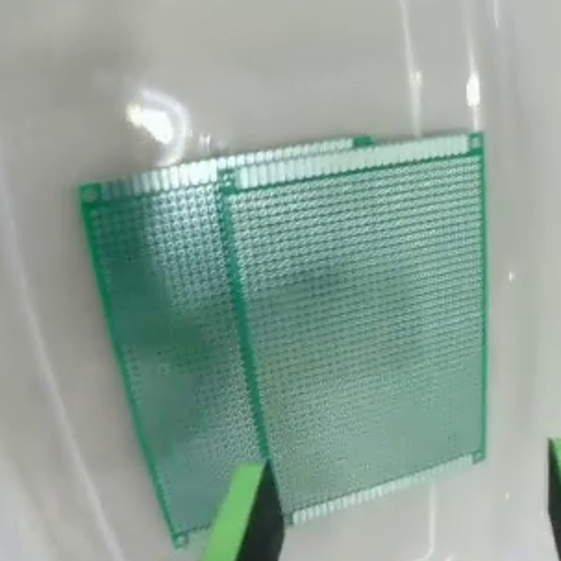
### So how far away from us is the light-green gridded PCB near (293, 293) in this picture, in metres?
0.193 m

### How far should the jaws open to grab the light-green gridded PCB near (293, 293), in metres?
0.116 m

